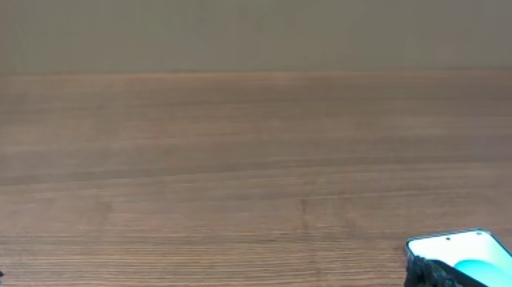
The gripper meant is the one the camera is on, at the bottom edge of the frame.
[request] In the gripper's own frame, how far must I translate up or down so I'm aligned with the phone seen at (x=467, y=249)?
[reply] Down by 15 cm.
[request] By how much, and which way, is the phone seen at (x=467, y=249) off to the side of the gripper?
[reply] Right by 19 cm.
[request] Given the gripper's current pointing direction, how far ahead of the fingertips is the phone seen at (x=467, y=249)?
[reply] 18 cm.
